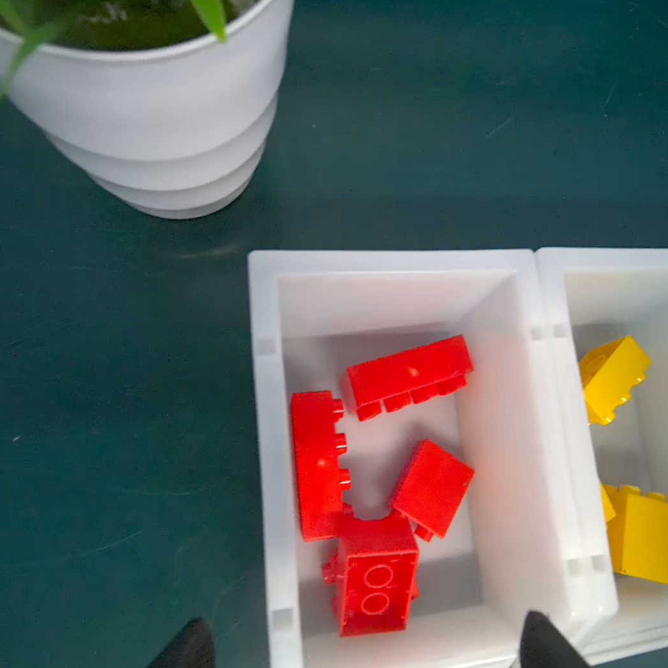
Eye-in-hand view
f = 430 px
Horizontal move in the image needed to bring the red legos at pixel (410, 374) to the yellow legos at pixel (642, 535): right.
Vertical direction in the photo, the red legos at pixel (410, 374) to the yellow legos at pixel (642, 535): down.
